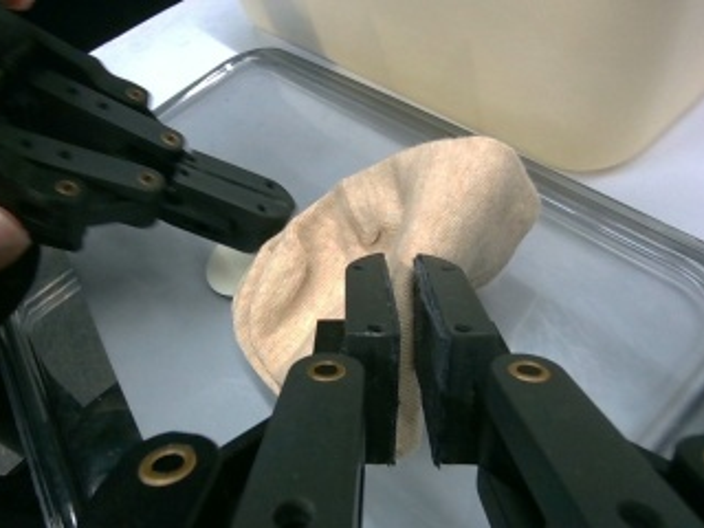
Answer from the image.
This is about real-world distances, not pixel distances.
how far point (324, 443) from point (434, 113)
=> 189 millimeters
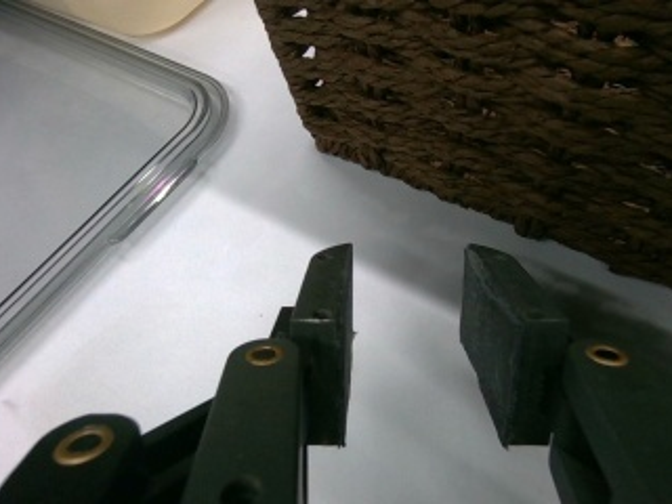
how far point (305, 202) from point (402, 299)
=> 49 millimeters
